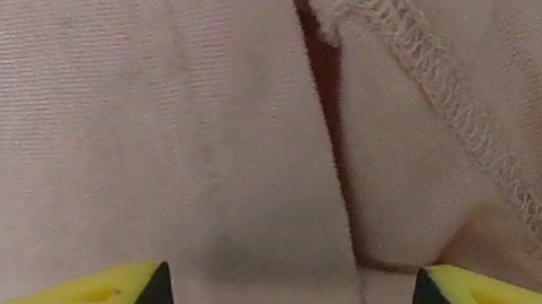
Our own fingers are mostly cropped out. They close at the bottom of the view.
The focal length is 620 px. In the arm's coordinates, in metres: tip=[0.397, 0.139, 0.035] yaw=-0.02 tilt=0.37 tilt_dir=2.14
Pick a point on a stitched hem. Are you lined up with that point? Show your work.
Stitched hem: at (429, 49)
Where the gripper would land: (299, 276)
Gap right in the picture ≈ 0.018 m
Gap up in the picture ≈ 0.037 m
Picture right, in the arm's axes = (cos(yaw), sin(yaw)) = (cos(-0.02), sin(-0.02)) = (1.000, -0.020)
Picture up, in the arm's axes = (-sin(yaw), cos(yaw)) = (0.020, 1.000)
Move = gap right * picture right + gap up * picture up = 0.018 * (1.000, -0.020) + 0.037 * (0.020, 1.000) = (0.019, 0.037) m
Goal = tip + move = (0.397, 0.139) + (0.019, 0.037) = (0.416, 0.176) m
Length of the move = sqrt(0.019^2 + 0.037^2) = 0.042 m
Lined up (within 0.02 m)? 0.042 >= 0.02, so no
